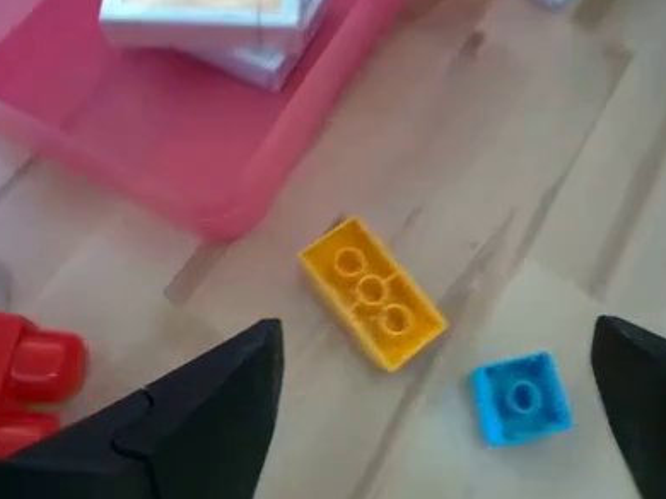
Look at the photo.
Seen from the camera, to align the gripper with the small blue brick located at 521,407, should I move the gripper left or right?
right

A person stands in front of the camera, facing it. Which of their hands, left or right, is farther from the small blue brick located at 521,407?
right

